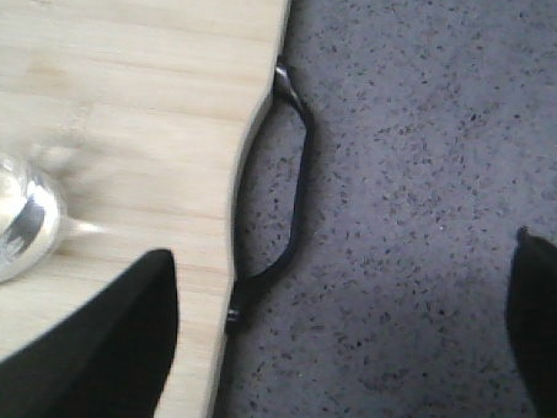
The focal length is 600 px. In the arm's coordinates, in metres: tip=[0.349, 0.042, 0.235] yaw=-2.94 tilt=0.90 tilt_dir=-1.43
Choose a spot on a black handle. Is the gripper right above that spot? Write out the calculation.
Black handle: at (250, 289)
Going straight down, the gripper lands at: (330, 378)
Gap right in the picture ≈ -0.029 m
Gap up in the picture ≈ 0.028 m
Picture right, in the arm's axes = (cos(yaw), sin(yaw)) = (cos(-2.94), sin(-2.94)) = (-0.980, -0.200)
Picture up, in the arm's axes = (-sin(yaw), cos(yaw)) = (0.200, -0.980)
Move = gap right × picture right + gap up × picture up = -0.029 × (-0.980, -0.200) + 0.028 × (0.200, -0.980) = (0.034, -0.022) m
Goal = tip + move = (0.349, 0.042) + (0.034, -0.022) = (0.383, 0.020) m
Distance to move = √(0.034² + (-0.022)²) = 0.040 m
Lined up (within 0.02 m)? 0.040 ≥ 0.02, so no
